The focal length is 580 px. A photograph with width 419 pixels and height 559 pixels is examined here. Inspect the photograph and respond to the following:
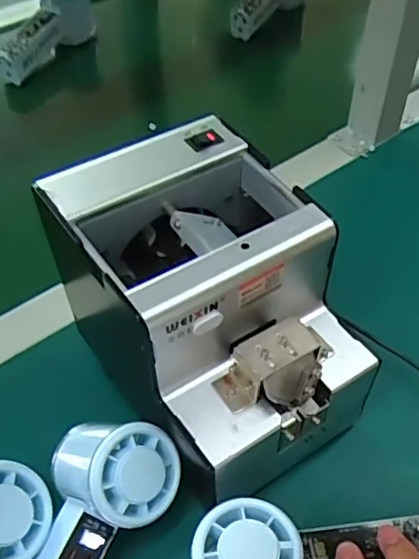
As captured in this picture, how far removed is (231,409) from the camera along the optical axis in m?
0.32

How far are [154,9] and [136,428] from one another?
0.75 meters

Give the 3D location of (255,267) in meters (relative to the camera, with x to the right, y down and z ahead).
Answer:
(0.025, -0.004, 0.306)

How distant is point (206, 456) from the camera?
302 millimetres

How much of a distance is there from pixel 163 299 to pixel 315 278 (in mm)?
117

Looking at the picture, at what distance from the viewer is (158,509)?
0.32 meters

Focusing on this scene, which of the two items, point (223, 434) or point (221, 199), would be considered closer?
point (223, 434)

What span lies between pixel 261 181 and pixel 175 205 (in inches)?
2.14

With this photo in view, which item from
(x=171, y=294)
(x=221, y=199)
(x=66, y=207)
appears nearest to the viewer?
(x=171, y=294)

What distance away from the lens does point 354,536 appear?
0.31 meters

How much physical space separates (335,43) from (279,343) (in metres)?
0.69

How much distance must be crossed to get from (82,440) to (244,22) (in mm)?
584

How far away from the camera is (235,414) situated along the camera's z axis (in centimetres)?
31.8

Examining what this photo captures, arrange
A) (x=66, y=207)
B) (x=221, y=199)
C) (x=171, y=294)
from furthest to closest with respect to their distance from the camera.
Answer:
(x=221, y=199) → (x=66, y=207) → (x=171, y=294)

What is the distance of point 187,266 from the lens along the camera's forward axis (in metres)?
0.30

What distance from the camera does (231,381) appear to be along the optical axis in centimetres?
33.1

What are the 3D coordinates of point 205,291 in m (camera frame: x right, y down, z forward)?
(-0.001, 0.007, 0.297)

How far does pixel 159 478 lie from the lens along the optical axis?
1.070 ft

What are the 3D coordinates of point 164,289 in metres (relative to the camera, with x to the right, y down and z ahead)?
(-0.022, 0.007, 0.295)

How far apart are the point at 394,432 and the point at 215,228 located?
188 mm

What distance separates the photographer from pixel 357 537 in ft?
1.01

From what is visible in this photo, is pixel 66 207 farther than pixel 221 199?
No

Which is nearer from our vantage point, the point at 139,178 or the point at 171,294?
the point at 171,294
